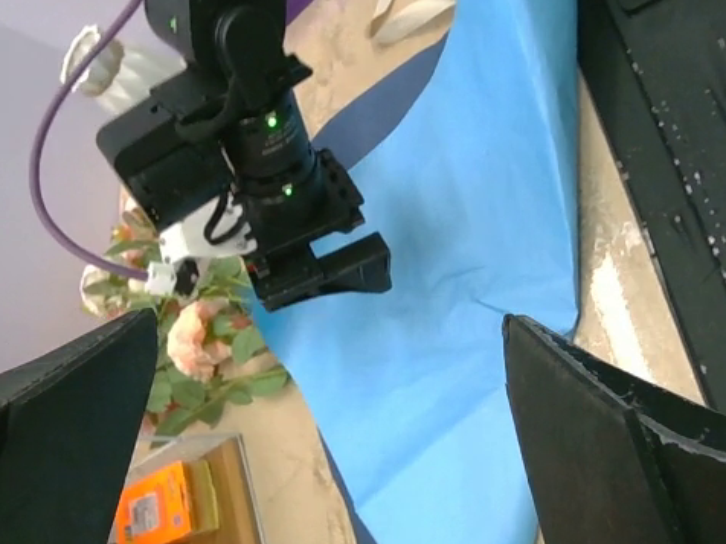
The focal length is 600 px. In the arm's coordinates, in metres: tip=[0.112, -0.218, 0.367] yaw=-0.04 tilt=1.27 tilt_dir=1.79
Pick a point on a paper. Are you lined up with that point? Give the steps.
Paper: at (470, 183)
Where the gripper would land if it went straight down: (669, 390)
Error right in the image ≈ -0.139 m
Error up in the image ≈ 0.191 m
Image right, in the arm's axes = (cos(yaw), sin(yaw)) = (cos(-0.04), sin(-0.04)) = (0.999, -0.040)
Image up, in the arm's axes = (-sin(yaw), cos(yaw)) = (0.040, 0.999)
Move = error right · image right + error up · image up = -0.139 · (0.999, -0.040) + 0.191 · (0.040, 0.999) = (-0.131, 0.196) m
Goal = tip + move = (0.112, -0.218) + (-0.131, 0.196) = (-0.019, -0.022) m
Distance to move = √((-0.131)² + 0.196²) = 0.236 m
Lined up (within 0.02 m)? 0.236 ≥ 0.02, so no
